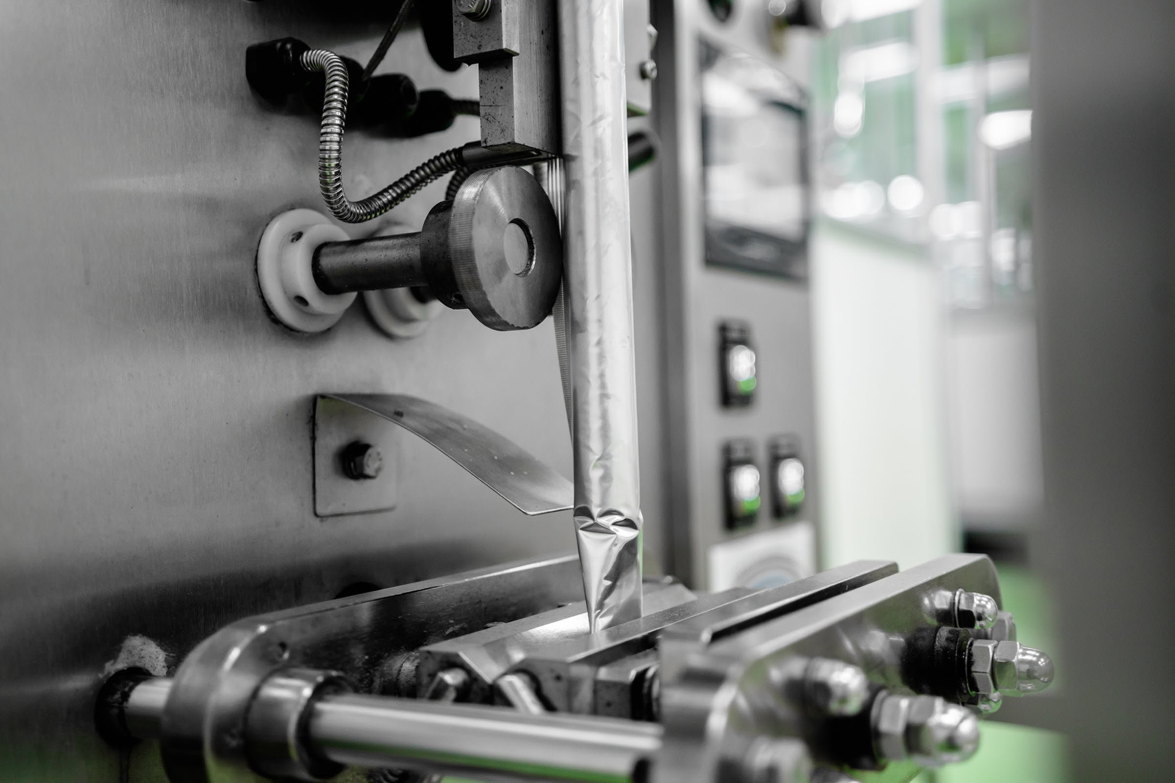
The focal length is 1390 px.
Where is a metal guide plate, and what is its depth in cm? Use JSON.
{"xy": [453, 443], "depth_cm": 45.5}
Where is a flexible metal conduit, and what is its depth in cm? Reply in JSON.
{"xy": [336, 150], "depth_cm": 43.1}
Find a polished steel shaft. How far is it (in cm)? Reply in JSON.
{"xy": [481, 741], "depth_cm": 33.5}
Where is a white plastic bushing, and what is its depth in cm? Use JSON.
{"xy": [297, 270], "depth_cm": 47.1}
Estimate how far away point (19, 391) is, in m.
0.407
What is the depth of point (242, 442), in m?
0.465
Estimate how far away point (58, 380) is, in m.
0.416
